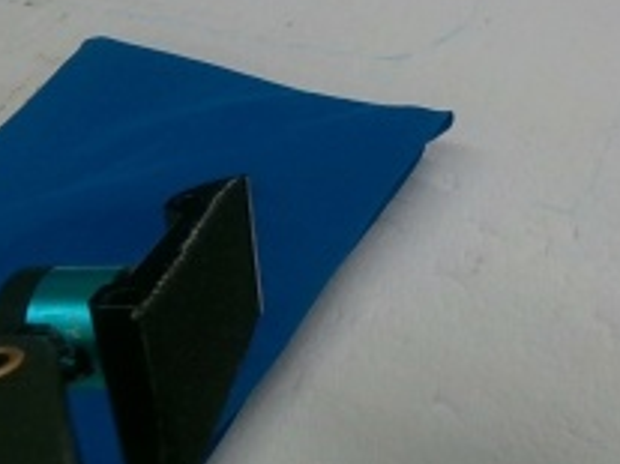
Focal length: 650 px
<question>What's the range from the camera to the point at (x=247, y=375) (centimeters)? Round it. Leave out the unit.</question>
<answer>18</answer>
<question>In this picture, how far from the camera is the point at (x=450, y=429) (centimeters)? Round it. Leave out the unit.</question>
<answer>16</answer>
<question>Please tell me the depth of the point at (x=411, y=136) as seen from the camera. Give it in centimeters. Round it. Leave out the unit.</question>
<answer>21</answer>
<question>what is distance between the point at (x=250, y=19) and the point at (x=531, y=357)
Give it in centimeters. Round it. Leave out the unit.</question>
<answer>20</answer>
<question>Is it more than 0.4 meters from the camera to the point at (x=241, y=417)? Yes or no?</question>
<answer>No</answer>
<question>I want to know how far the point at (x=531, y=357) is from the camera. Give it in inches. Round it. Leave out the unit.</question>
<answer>6</answer>
